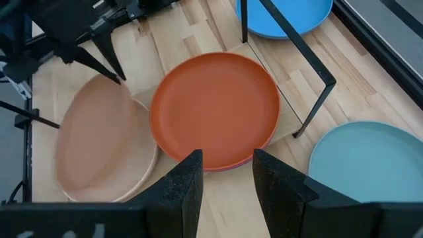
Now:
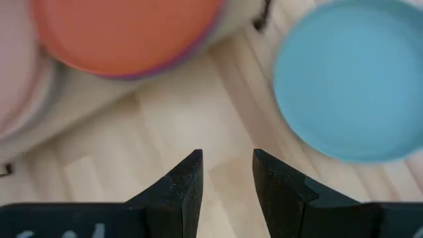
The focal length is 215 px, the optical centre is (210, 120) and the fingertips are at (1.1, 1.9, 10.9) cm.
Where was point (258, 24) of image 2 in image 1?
[295, 134]
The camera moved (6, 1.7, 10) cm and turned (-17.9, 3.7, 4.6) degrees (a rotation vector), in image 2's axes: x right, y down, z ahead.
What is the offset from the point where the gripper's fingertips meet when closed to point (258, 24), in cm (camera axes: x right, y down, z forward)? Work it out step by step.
Match in image 1: (295, 134)
Lens distortion: small
With the camera's turn undone = (295, 134) rotated by (17.9, -3.7, -4.6) degrees = (280, 60)
Parallax in y = 60 - 24 = 36 px
Pixels from centre = 60 - 120 = -60 px
Depth = (focal length * move down - pixels from centre * move ahead) / parallax = (215 * 1.7 - (-60) * 10) / 36 = (365.5 - (-600)) / 36 = 965.5 / 36 = 26.8 cm
Right of the camera = (x - centre x) * depth / focal length = (258 - 210) * 26.8 / 215 = 6.0 cm
Down from the camera = (y - centre y) * depth / focal length = (24 - 120) * 26.8 / 215 = -12.0 cm
Offset = (right, down, depth) - fingertips = (6.0, -12.0, 26.8) - (1.1, 1.9, 10.9) = (4.9, -13.9, 15.9) cm
Between the fingers? no
